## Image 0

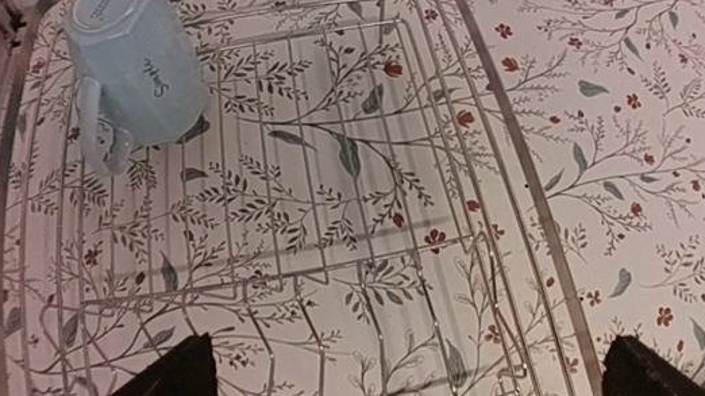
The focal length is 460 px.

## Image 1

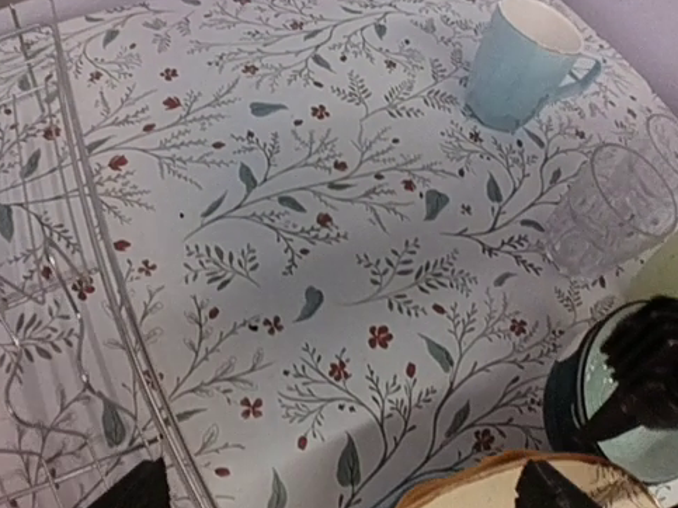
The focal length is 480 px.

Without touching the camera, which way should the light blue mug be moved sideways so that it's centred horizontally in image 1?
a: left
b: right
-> a
